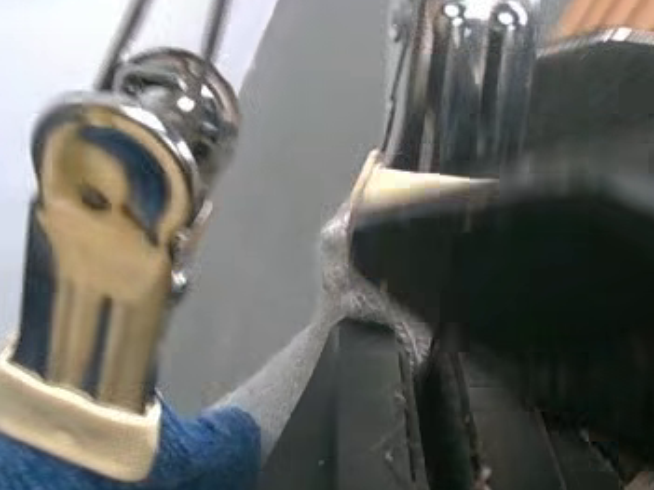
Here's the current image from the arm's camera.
Question: camera to the surface at (524,449) distance pls
In cm, please. Answer in JSON.
Answer: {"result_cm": 6.5}

Question: Tell me how far into the scene the surface at (615,388) sits, measured from the camera. In cm, please. Answer in JSON.
Answer: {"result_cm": 6.5}

Question: Looking at this photo, what's the depth of the surface at (95,384) in cm? Answer in JSON.
Answer: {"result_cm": 7.6}

Question: Compute the depth of the surface at (176,472) in camera coordinates. In cm, please. Answer in JSON.
Answer: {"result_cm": 8.1}

Question: Distance of the surface at (444,349) relative to the surface at (524,449) in cm? Answer in JSON.
Answer: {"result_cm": 1.5}

Question: What's the length of the vector from the surface at (101,291) to the surface at (176,472) in cm? Answer in JSON.
Answer: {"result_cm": 2.2}

Question: I want to know how far the surface at (615,388) is from the surface at (95,384). In cm, please. Answer in JSON.
Answer: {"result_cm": 5.0}

